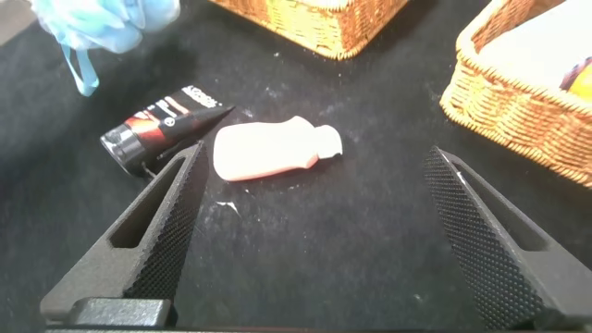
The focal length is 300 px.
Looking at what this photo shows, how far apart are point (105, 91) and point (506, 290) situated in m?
0.477

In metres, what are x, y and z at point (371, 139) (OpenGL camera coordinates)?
(0.071, 0.028, -0.278)

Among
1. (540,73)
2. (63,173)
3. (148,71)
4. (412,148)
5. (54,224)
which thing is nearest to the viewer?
(540,73)

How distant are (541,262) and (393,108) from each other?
0.753 feet

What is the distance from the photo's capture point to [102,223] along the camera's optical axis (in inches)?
12.16

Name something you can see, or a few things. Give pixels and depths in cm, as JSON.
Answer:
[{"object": "black tube", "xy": [162, 129], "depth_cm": 30.5}, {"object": "pink bottle", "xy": [273, 147], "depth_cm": 26.9}]

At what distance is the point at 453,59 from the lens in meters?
0.295

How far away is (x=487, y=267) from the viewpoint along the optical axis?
8.5 centimetres

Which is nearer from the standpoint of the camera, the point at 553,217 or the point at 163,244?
the point at 163,244

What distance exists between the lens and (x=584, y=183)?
218mm

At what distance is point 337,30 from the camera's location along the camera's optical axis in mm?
303

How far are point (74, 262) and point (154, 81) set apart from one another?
23.2 centimetres

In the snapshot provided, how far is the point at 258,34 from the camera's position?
38.6 cm

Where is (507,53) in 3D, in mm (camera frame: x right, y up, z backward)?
(158, 86, -220)

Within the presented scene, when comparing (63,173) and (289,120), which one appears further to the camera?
(63,173)

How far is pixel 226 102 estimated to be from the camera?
0.344 meters

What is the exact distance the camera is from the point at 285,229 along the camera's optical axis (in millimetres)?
259

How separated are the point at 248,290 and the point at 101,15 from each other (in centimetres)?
31.1
